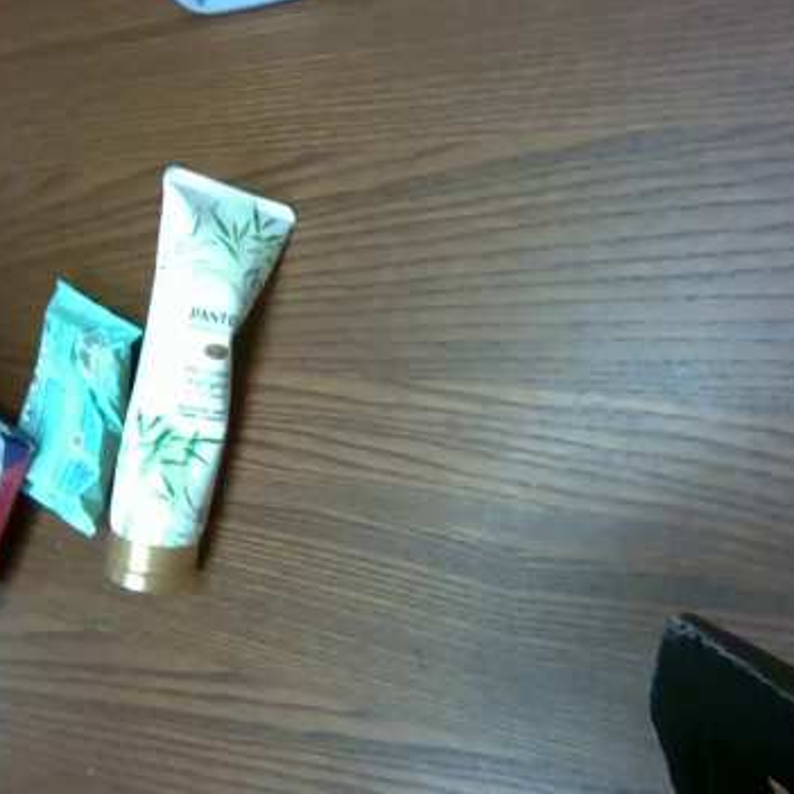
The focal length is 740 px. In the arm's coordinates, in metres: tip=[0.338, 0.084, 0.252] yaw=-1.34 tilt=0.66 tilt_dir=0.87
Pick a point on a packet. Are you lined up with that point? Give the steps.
Packet: at (71, 417)
Where the gripper would land if it went straight down: (540, 509)
Gap right in the image ≈ -0.257 m
Gap up in the image ≈ 0.044 m
Image right, in the arm's axes = (cos(yaw), sin(yaw)) = (cos(-1.34), sin(-1.34)) = (0.229, -0.973)
Image up, in the arm's axes = (-sin(yaw), cos(yaw)) = (0.973, 0.229)
Move = gap right × image right + gap up × image up = -0.257 × (0.229, -0.973) + 0.044 × (0.973, 0.229) = (-0.016, 0.260) m
Target = tip + move = (0.338, 0.084) + (-0.016, 0.260) = (0.322, 0.344) m
Distance to move = √((-0.016)² + 0.260²) = 0.260 m
Lined up (within 0.02 m)? 0.260 ≥ 0.02, so no
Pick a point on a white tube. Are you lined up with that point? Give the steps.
White tube: at (222, 227)
Where the gripper would land if it went straight down: (540, 509)
Gap right in the image ≈ -0.144 m
Gap up in the image ≈ 0.136 m
Image right, in the arm's axes = (cos(yaw), sin(yaw)) = (cos(-1.34), sin(-1.34)) = (0.229, -0.973)
Image up, in the arm's axes = (-sin(yaw), cos(yaw)) = (0.973, 0.229)
Move = gap right × image right + gap up × image up = -0.144 × (0.229, -0.973) + 0.136 × (0.973, 0.229) = (0.099, 0.171) m
Target = tip + move = (0.338, 0.084) + (0.099, 0.171) = (0.437, 0.255) m
Distance to move = √(0.099² + 0.171²) = 0.198 m
Lined up (within 0.02 m)? 0.198 ≥ 0.02, so no
